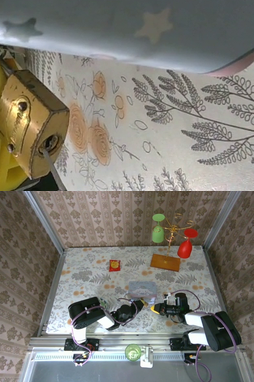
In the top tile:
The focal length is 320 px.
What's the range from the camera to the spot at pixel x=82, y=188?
250 mm
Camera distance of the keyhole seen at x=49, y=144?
105 mm
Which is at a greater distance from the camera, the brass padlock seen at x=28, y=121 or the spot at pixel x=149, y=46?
The brass padlock seen at x=28, y=121
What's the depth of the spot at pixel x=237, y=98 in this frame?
110 mm
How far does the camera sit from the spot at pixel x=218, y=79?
116 mm
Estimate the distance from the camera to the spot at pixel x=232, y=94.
112 mm
